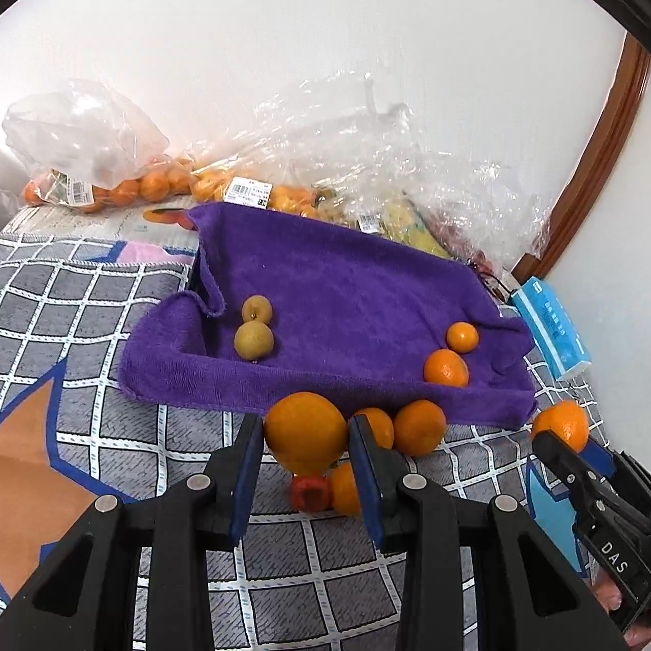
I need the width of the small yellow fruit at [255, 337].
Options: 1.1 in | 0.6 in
1.1 in
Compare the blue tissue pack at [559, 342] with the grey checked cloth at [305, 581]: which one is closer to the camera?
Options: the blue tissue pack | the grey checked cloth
the grey checked cloth
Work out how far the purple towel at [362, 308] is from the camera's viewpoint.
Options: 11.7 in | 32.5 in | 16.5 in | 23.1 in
11.7 in
